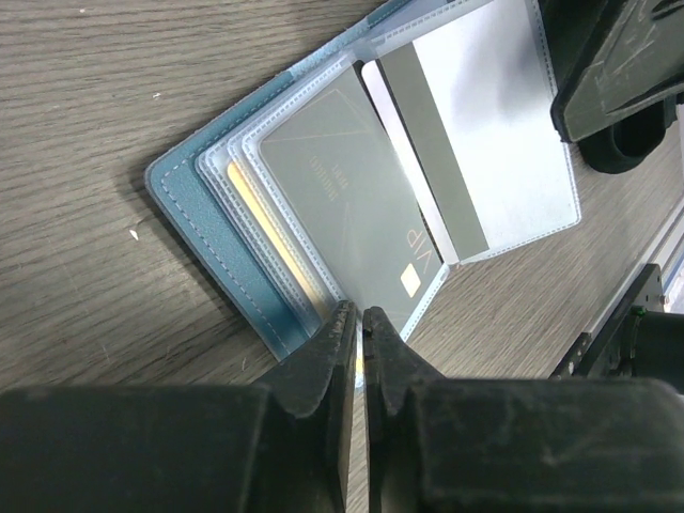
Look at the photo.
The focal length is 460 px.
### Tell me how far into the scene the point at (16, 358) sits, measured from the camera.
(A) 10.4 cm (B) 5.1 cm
A

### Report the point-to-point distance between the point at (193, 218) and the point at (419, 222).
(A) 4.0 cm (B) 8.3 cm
B

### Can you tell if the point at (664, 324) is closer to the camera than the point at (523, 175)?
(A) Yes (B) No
B

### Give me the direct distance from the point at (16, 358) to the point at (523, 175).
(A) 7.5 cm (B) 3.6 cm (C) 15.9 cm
C

